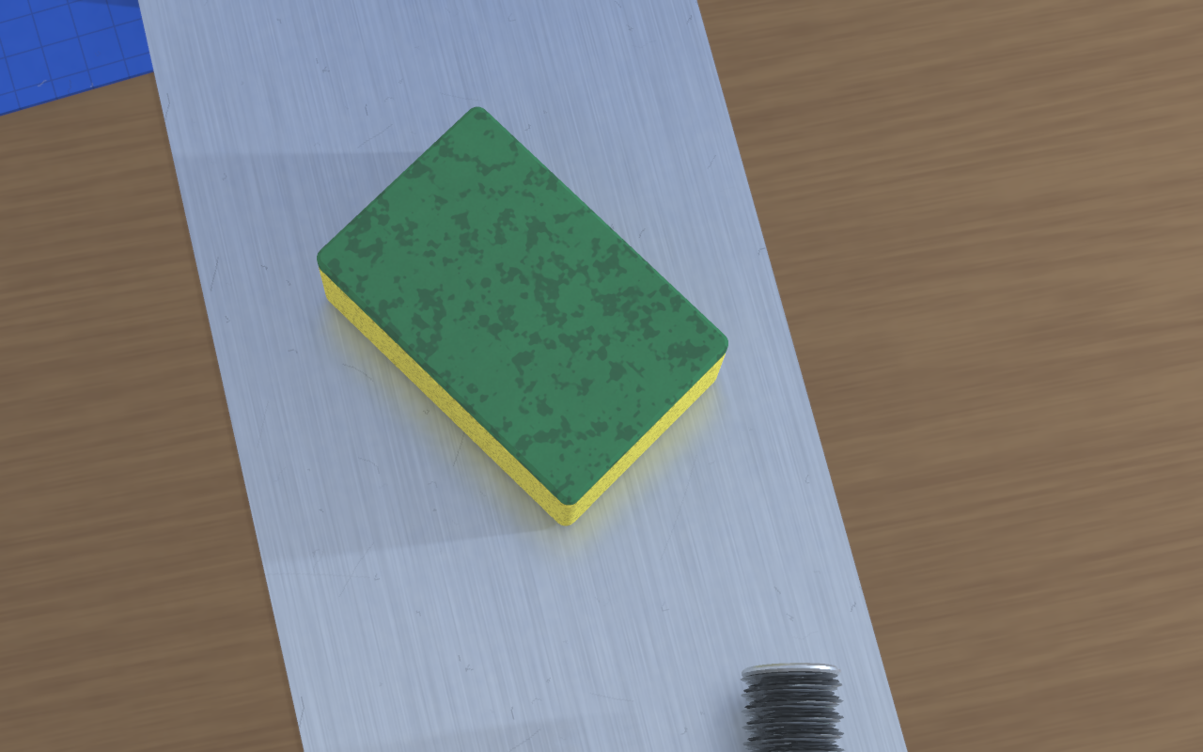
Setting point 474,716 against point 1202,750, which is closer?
point 474,716

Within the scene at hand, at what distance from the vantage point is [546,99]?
659 millimetres

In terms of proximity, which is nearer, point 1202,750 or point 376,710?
point 376,710

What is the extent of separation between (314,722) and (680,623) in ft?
0.327

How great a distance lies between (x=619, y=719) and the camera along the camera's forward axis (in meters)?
0.618

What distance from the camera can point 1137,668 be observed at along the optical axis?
0.878 m

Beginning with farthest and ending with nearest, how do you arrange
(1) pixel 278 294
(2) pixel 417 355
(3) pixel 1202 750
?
(3) pixel 1202 750
(1) pixel 278 294
(2) pixel 417 355

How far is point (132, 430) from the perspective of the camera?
0.884 meters

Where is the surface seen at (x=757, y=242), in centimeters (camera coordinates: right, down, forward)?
(4.3, -3.7, 65.2)

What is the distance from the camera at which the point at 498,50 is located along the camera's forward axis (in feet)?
2.173

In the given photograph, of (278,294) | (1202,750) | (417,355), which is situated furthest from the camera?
(1202,750)

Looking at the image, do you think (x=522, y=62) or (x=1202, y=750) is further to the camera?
(x=1202, y=750)

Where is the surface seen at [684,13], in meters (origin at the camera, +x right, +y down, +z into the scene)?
(0.024, -0.103, 0.668)

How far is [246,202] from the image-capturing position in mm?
648

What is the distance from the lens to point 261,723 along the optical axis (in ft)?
2.819

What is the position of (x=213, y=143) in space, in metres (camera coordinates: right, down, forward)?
(-0.107, -0.064, 0.652)

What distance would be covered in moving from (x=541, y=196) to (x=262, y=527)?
11.5 cm

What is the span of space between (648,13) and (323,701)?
0.698 feet

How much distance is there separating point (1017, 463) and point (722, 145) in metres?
0.285

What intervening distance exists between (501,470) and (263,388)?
0.223 ft

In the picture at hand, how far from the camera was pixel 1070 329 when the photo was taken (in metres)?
0.909

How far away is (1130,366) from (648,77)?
0.320 meters

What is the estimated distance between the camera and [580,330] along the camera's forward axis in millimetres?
606
